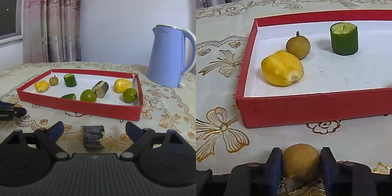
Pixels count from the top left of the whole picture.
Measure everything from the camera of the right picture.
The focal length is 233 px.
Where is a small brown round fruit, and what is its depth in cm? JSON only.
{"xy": [301, 165], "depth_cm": 13.3}
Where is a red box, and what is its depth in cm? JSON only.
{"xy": [365, 102], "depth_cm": 18.4}
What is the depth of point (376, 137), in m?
0.186
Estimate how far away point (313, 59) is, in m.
0.280
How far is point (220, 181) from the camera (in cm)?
9.1
